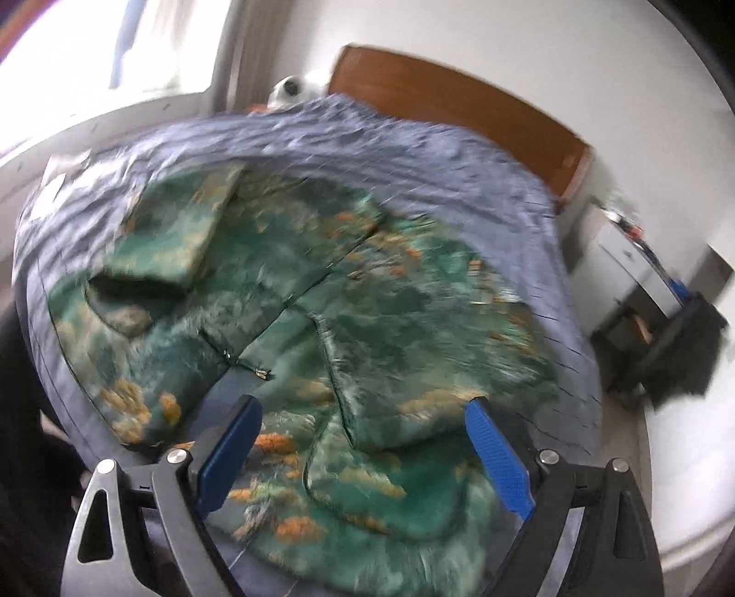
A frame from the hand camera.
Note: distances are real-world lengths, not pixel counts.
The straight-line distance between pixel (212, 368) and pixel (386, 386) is 157 millimetres.
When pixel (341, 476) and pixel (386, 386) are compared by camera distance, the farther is pixel (386, 386).
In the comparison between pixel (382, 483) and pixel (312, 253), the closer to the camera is pixel (382, 483).
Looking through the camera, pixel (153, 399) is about 187 millimetres away.
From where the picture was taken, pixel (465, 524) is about 182 millimetres away.
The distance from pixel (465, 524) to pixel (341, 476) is 119 millimetres.
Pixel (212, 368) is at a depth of 225 millimetres.
